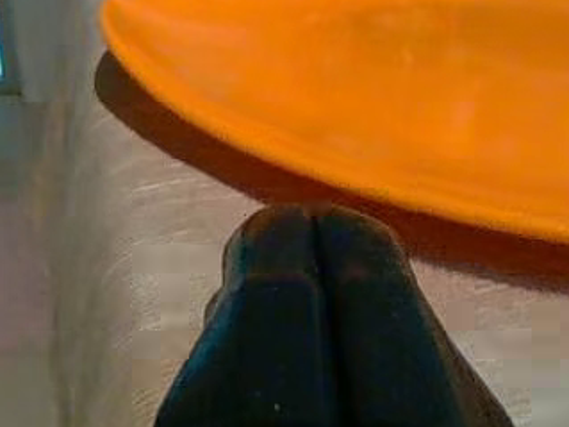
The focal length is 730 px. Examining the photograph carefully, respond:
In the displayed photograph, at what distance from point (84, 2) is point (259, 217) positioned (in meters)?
0.233

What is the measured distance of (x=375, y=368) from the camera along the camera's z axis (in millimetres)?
64

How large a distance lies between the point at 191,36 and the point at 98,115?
4.0 centimetres

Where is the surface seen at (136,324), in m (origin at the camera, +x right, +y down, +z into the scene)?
(-0.024, 0.018, 0.119)

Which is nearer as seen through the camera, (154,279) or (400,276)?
(400,276)

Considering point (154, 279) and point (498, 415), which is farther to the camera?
point (154, 279)

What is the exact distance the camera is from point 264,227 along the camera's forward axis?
0.089 meters

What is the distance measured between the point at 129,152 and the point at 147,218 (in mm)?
35

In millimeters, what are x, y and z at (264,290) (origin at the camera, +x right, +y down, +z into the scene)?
(-2, 8, 72)

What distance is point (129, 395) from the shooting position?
0.354 feet

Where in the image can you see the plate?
[516, 81]

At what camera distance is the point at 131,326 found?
0.391 ft

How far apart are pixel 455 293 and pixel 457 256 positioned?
1.0cm

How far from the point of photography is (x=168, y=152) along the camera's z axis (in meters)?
0.175

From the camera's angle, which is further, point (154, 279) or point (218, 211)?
point (218, 211)

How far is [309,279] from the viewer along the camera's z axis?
7.5 centimetres

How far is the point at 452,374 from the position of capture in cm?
6.7

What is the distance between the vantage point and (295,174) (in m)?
0.165
